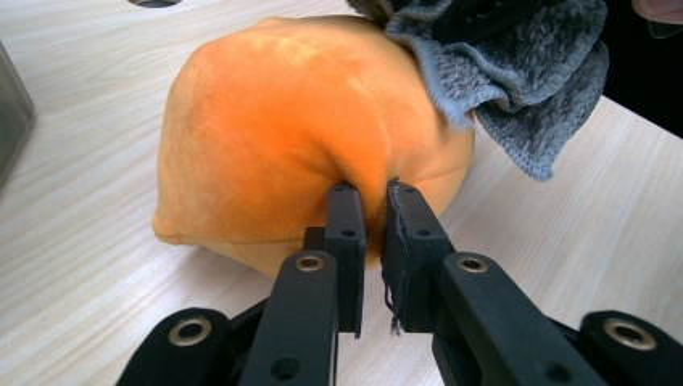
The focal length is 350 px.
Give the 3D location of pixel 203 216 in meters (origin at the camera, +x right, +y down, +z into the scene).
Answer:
(-0.042, 0.007, 0.106)

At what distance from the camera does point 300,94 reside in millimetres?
89

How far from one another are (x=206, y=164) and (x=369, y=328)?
11.6 centimetres

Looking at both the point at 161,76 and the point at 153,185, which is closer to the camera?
the point at 153,185

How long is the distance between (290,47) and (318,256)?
53 millimetres

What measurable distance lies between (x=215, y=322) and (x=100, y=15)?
326mm

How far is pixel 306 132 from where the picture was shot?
0.092 m

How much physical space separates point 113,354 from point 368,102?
0.148 m

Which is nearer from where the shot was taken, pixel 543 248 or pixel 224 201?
pixel 224 201

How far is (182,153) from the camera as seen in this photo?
0.100 meters

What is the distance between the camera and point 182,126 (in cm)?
9.9

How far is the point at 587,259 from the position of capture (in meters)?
0.217

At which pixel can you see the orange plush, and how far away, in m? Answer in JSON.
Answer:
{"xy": [290, 137], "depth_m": 0.092}

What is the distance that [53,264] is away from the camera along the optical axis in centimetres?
16.3

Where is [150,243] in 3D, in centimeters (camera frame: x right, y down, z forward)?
(-9.7, 2.6, 17.6)

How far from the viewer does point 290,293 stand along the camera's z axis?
6.4 cm

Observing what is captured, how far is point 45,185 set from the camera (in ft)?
0.607

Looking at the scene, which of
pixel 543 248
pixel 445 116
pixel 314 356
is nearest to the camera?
pixel 314 356
